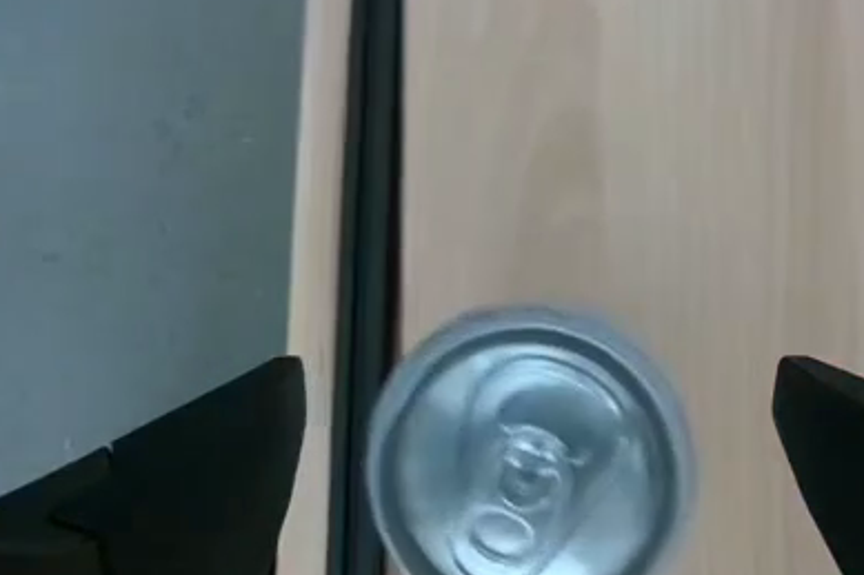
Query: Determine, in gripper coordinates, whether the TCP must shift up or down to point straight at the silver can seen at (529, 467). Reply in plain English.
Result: To aim directly at the silver can seen at (529, 467), the end effector must shift, in its own frame, down.
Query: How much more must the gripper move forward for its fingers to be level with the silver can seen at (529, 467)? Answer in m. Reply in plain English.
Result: The along-axis distance from the fingertips to the silver can seen at (529, 467) works out to 0.009 m.
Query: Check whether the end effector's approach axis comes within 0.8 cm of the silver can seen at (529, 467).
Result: No
